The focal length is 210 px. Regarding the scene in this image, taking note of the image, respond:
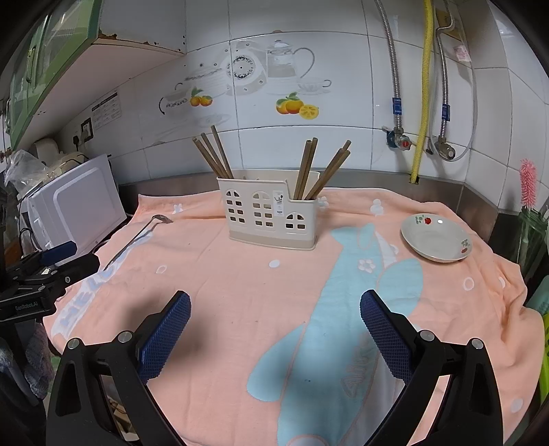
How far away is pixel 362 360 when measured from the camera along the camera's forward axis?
214 millimetres

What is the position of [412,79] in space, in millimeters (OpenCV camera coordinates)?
(333, -368, 318)

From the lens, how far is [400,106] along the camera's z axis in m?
0.344

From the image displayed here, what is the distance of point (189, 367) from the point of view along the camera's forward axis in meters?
0.221

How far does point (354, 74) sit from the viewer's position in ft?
1.169

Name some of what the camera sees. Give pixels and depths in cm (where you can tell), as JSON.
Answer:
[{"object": "white appliance", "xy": [79, 202]}, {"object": "metal ladle", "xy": [135, 239], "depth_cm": 47.1}, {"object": "cream plastic utensil holder", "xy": [269, 216], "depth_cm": 39.8}, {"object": "small white dish", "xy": [435, 239], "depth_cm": 38.5}, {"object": "peach towel", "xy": [246, 285], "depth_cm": 34.8}]

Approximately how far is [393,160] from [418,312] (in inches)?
14.75

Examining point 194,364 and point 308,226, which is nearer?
point 194,364

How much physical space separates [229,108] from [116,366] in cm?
54.0

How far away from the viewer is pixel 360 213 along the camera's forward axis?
0.505 m

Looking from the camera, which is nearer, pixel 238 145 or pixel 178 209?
pixel 238 145

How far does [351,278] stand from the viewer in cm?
34.1

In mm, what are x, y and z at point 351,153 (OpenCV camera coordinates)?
(189, -195, 467)

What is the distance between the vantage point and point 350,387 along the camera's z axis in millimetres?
186

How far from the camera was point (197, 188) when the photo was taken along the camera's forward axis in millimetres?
557

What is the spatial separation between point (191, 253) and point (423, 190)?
592 millimetres

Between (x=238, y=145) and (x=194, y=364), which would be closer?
(x=194, y=364)

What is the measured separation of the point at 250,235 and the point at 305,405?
0.334 m
